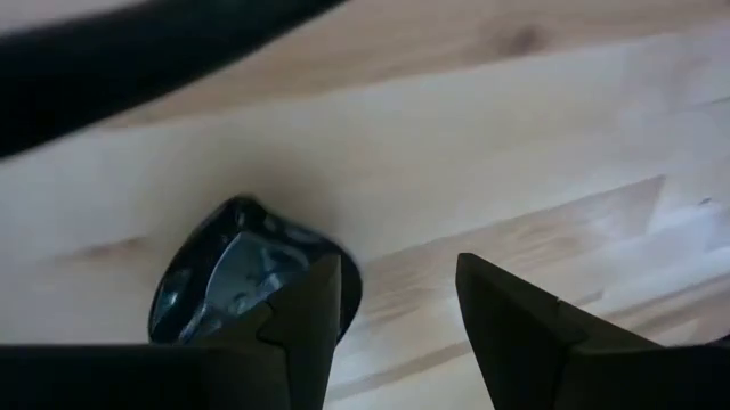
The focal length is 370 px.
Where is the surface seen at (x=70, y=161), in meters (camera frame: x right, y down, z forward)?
(-0.109, -0.018, 0.134)

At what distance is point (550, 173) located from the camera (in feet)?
0.684

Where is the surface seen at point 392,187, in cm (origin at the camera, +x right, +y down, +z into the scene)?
(1.2, -1.0, 18.1)

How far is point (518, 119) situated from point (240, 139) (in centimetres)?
13.3

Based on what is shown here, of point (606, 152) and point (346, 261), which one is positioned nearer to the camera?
point (346, 261)

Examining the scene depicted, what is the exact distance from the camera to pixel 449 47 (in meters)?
0.158

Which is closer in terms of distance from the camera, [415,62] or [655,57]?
[415,62]

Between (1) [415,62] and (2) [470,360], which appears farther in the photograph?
(2) [470,360]

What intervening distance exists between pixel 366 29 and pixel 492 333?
0.392 feet

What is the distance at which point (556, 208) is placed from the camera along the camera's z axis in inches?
8.81

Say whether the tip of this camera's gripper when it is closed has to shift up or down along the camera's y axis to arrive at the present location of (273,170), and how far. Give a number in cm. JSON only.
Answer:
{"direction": "up", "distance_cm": 3.6}

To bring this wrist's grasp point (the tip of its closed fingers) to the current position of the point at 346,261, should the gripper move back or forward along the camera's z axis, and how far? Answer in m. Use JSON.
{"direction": "forward", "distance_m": 0.068}

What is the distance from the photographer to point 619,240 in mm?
259

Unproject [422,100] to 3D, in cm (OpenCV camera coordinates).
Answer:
(2.5, -4.8, 16.5)

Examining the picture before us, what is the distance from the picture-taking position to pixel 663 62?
19.6 cm

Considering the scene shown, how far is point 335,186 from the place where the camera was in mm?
172

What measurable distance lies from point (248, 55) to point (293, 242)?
0.075 metres

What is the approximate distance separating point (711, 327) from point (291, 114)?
46.9 cm

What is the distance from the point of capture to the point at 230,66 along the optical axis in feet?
0.447

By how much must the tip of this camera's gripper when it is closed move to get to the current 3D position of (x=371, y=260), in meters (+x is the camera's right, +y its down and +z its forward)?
(-0.008, 0.008, 0.088)

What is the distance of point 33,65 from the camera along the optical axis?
4.66 inches

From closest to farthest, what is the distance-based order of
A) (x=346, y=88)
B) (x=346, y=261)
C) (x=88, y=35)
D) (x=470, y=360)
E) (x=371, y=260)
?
(x=88, y=35), (x=346, y=88), (x=346, y=261), (x=371, y=260), (x=470, y=360)

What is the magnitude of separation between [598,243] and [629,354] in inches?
9.54

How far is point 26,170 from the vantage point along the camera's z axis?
0.432 feet

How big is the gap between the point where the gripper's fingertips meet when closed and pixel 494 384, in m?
0.038

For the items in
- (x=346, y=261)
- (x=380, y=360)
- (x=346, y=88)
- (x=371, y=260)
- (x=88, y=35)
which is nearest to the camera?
(x=88, y=35)

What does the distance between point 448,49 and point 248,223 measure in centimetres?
11.2
